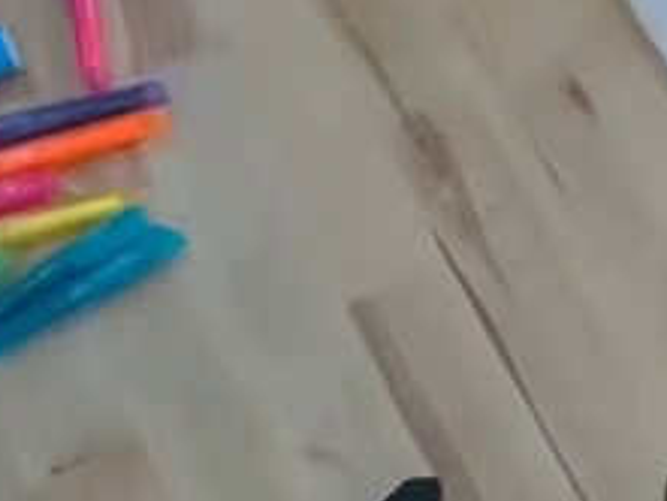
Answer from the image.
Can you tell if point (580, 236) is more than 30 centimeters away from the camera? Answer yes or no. Yes
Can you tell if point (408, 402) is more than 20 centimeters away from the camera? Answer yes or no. Yes
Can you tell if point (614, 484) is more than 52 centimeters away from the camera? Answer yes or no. No
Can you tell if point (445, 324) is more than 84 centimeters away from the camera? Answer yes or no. No
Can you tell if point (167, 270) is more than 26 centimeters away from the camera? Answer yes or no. Yes
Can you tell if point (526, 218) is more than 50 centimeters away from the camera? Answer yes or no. No
